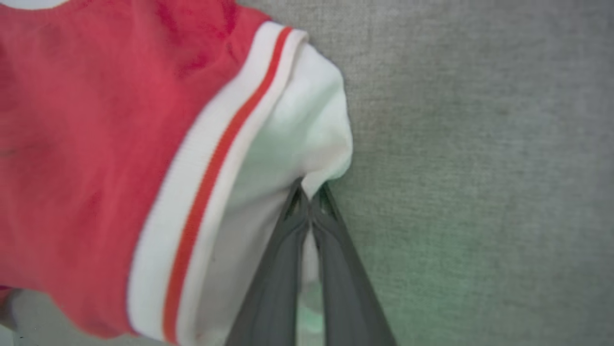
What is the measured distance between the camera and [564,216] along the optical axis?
7.8 cm

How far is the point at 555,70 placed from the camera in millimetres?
74

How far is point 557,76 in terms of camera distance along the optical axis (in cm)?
7.4

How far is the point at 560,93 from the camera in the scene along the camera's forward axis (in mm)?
74

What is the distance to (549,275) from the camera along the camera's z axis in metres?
0.081

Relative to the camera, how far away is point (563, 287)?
82mm
